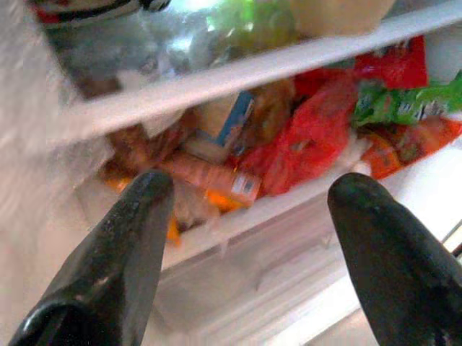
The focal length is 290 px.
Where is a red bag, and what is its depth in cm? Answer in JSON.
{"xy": [313, 138], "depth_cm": 38.6}
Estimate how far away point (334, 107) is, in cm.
38.7
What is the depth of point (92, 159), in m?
0.214
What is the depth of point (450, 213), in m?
0.571
